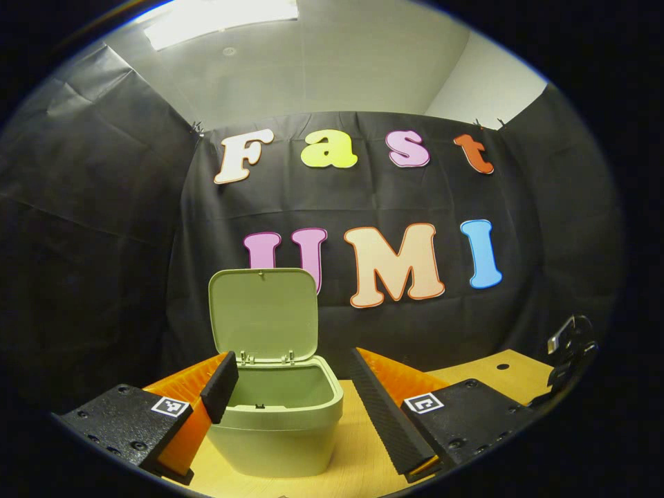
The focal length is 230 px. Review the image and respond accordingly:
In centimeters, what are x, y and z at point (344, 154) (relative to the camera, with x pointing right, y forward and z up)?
(6.3, 82.3, 43.2)

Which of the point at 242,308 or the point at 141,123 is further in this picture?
the point at 141,123

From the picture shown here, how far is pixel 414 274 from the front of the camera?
28.77 inches

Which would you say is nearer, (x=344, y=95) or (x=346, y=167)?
(x=346, y=167)

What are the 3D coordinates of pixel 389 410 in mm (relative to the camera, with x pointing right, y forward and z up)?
(28, 66, -75)

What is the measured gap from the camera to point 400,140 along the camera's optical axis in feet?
2.74

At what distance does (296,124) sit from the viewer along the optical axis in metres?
0.86

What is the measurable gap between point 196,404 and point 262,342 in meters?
0.32

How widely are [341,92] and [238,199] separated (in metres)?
1.79

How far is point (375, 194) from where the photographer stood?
31.09 inches

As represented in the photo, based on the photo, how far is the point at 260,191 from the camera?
795 mm

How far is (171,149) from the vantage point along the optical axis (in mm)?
644

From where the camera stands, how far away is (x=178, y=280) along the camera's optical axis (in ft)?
2.35

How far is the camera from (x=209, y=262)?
0.76 meters

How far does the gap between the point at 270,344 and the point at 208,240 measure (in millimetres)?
606

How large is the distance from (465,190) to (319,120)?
733 millimetres

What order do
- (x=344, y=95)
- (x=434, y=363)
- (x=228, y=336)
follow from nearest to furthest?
(x=228, y=336), (x=434, y=363), (x=344, y=95)

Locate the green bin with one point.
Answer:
(275, 423)
